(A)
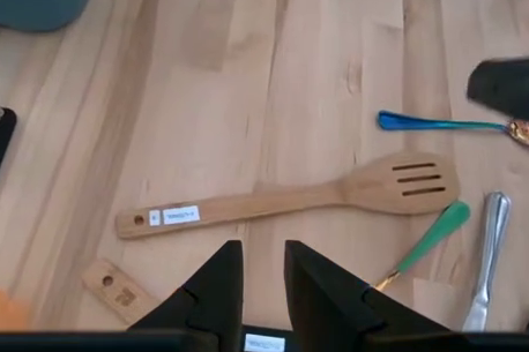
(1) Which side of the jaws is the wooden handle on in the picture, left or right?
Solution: left
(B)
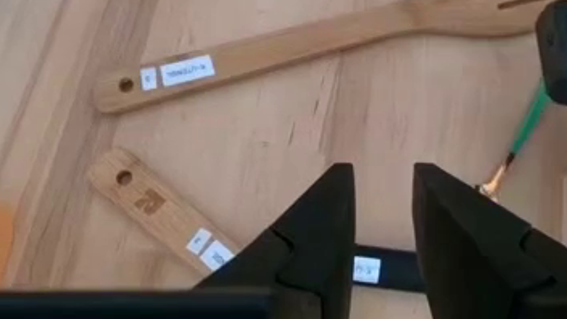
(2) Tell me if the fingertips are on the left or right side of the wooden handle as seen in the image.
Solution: right
